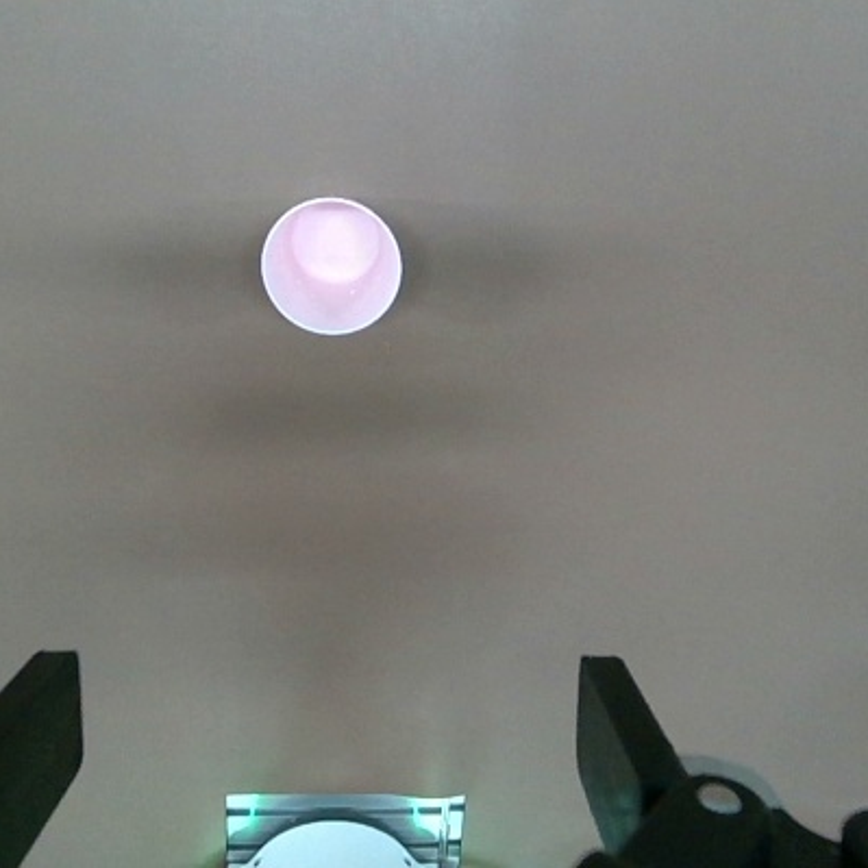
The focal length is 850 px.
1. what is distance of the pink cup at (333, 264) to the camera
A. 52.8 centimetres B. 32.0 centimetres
A
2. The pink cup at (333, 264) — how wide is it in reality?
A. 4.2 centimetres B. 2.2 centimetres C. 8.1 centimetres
C
